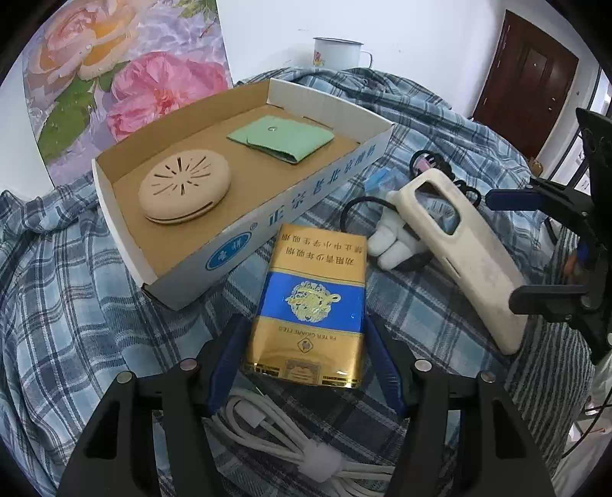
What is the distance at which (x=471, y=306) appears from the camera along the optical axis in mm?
136

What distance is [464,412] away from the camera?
56 mm

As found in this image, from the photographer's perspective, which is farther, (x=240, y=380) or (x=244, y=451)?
(x=240, y=380)

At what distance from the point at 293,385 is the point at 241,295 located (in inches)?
2.35

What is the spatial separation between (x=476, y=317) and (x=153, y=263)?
22.8cm

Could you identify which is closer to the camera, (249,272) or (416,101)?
(249,272)

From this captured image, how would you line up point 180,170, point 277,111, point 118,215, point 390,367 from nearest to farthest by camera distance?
point 390,367 < point 118,215 < point 180,170 < point 277,111

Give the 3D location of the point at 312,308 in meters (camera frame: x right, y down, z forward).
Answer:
(0.003, 0.025, 0.112)

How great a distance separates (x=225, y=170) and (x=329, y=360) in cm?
15.3

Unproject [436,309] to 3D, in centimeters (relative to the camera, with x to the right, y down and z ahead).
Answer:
(8.6, 3.3, 13.5)

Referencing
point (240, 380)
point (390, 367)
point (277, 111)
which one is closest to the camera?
point (390, 367)

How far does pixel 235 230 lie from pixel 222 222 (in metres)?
0.052

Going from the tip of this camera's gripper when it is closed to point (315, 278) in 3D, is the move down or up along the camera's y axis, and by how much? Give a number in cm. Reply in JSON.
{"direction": "up", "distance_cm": 2.4}

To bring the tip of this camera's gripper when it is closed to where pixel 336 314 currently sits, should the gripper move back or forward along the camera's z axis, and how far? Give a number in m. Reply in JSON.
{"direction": "back", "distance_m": 0.019}

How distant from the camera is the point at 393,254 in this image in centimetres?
13.8

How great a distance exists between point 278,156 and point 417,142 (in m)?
0.170

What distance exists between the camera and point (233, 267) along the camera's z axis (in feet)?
0.452

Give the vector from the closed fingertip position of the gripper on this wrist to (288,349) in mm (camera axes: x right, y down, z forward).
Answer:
(-8, 7, -29)

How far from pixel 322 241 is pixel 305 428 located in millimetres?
102

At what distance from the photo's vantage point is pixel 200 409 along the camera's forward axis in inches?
2.30

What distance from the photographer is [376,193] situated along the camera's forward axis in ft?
0.532

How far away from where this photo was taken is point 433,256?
0.157 m

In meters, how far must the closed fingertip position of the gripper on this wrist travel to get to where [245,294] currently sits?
0.038

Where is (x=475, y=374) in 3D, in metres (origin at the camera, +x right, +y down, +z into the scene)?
(0.110, 0.076, 0.109)

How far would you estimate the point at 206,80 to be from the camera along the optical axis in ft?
0.782

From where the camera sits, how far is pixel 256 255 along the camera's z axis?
14.9 centimetres

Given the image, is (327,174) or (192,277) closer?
(192,277)
